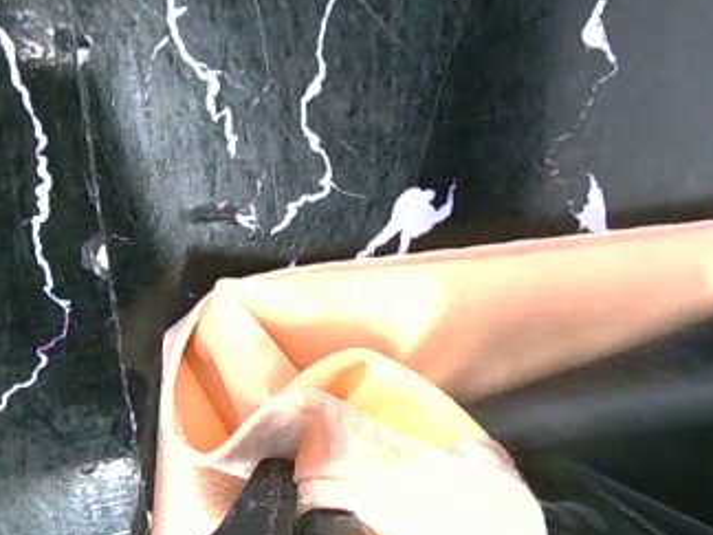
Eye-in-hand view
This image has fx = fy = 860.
does the point at [388, 144] sit further than 86 mm away from the lens
Answer: yes
How much farther away does the point at [606, 197] sit than the point at [47, 470]?
Answer: 36 mm
How far back from the lens is the point at [29, 223]?
Answer: 127 mm
Estimate how far from the lens the point at [139, 56] is.
Answer: 128 mm
From the camera, how far is the point at [229, 368]?
Answer: 141 mm
Report the depth value at the point at [511, 148].
Answer: 162 mm
